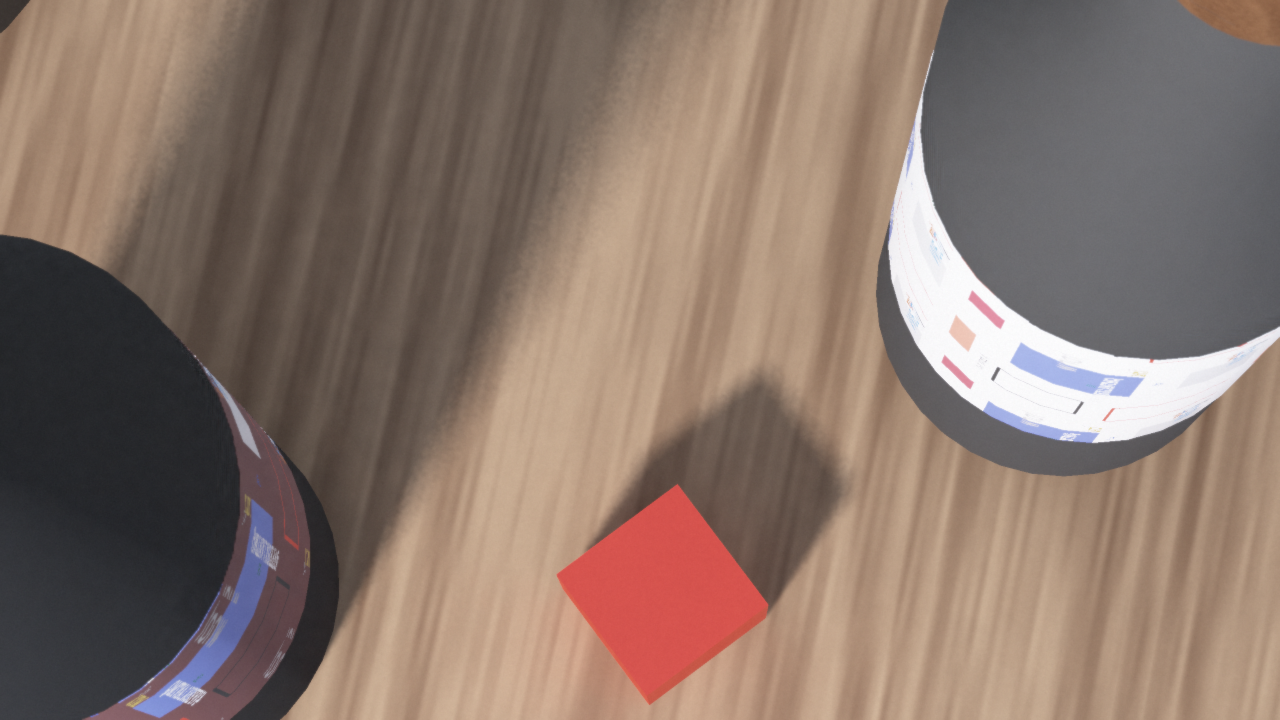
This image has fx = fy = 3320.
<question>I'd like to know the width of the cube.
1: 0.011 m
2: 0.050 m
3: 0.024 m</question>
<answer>3</answer>
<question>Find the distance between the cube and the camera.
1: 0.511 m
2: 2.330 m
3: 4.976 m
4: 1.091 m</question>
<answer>1</answer>
